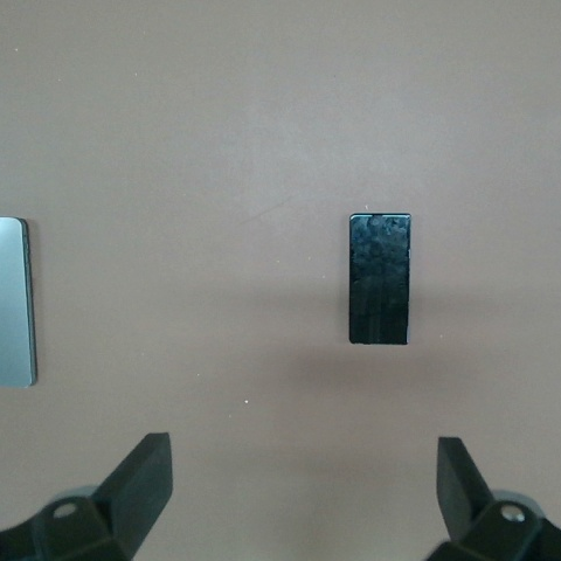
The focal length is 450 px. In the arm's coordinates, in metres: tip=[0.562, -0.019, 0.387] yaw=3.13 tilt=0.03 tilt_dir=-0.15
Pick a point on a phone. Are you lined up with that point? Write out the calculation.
Phone: pixel (380, 236)
Spot straight below the gripper: (334, 295)
Offset right in the image ≈ 0.055 m
Offset up in the image ≈ 0.071 m
Image right, in the arm's axes = (cos(yaw), sin(yaw)) = (cos(3.13), sin(3.13)) = (-1.000, 0.012)
Image up, in the arm's axes = (-sin(yaw), cos(yaw)) = (-0.012, -1.000)
Move = offset right × image right + offset up × image up = 0.055 × (-1.000, 0.012) + 0.071 × (-0.012, -1.000) = (-0.056, -0.070) m
Target = tip + move = (0.562, -0.019) + (-0.056, -0.070) = (0.506, -0.089) m
Length of the move = √((-0.056)² + (-0.070)²) = 0.090 m
Lined up (within 0.02 m)? 0.090 ≥ 0.02, so no
